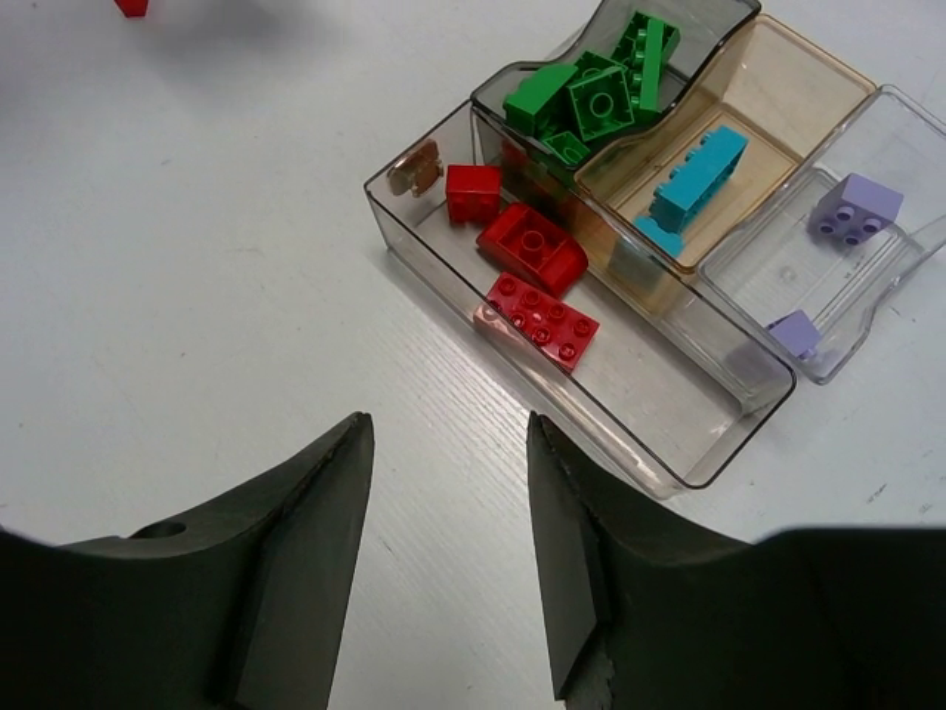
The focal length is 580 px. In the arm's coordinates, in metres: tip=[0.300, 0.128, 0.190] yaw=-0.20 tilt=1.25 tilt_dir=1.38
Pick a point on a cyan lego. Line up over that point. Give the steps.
Cyan lego: at (711, 163)
Going straight down, the gripper lands at: (472, 508)
Offset right in the image ≈ 0.139 m
Offset up in the image ≈ 0.190 m
Image right, in the arm's axes = (cos(yaw), sin(yaw)) = (cos(-0.20), sin(-0.20)) = (0.980, -0.199)
Image up, in the arm's axes = (-sin(yaw), cos(yaw)) = (0.199, 0.980)
Move = offset right · image right + offset up · image up = 0.139 · (0.980, -0.199) + 0.190 · (0.199, 0.980) = (0.174, 0.159) m
New position = tip + move = (0.300, 0.128) + (0.174, 0.159) = (0.474, 0.287) m
Distance to move = √(0.174² + 0.159²) = 0.236 m
Lined up to begin with (within 0.02 m)? 0.236 ≥ 0.02, so no
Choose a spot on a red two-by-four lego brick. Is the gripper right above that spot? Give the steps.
Red two-by-four lego brick: at (563, 332)
Going straight down, the gripper lands at: (472, 508)
Offset right in the image ≈ 0.051 m
Offset up in the image ≈ 0.093 m
Image right, in the arm's axes = (cos(yaw), sin(yaw)) = (cos(-0.20), sin(-0.20)) = (0.980, -0.199)
Image up, in the arm's axes = (-sin(yaw), cos(yaw)) = (0.199, 0.980)
Move = offset right · image right + offset up · image up = 0.051 · (0.980, -0.199) + 0.093 · (0.199, 0.980) = (0.068, 0.081) m
New position = tip + move = (0.300, 0.128) + (0.068, 0.081) = (0.368, 0.209) m
Distance to move = √(0.068² + 0.081²) = 0.106 m
Lined up (within 0.02 m)? 0.106 ≥ 0.02, so no
